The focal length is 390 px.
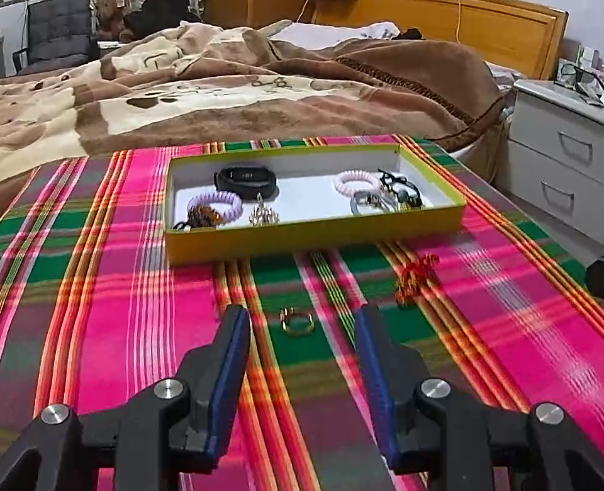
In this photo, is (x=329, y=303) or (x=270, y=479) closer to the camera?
(x=270, y=479)

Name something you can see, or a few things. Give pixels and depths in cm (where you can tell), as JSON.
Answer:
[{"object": "plaid-covered table", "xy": [107, 341], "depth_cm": 23.5}, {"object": "black band", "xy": [244, 179]}, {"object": "purple coil tie", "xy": [216, 206]}, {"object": "gold ring", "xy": [296, 320]}, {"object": "white nightstand", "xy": [574, 158], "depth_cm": 78.6}, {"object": "brown blanket", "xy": [184, 89]}]

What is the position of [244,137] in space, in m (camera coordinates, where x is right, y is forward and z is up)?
(-0.111, 0.715, 0.205)

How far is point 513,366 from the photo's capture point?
0.233 metres

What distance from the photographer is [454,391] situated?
7.8 centimetres

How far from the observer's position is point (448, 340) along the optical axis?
25.6 centimetres

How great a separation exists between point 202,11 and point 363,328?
286.2 cm

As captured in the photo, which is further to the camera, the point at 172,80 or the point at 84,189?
the point at 172,80

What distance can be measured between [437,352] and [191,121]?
2.243ft

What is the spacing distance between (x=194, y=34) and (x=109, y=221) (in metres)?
1.303

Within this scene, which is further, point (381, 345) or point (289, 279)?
point (289, 279)

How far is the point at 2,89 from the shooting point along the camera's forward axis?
1.036m

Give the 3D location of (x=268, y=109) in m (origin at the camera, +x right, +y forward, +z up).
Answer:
(-0.075, 0.833, 0.305)

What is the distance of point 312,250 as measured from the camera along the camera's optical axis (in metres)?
0.334

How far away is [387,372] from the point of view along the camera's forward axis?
89mm

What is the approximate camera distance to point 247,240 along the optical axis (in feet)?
1.014

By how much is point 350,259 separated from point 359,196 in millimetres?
101

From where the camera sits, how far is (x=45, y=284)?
0.270 metres
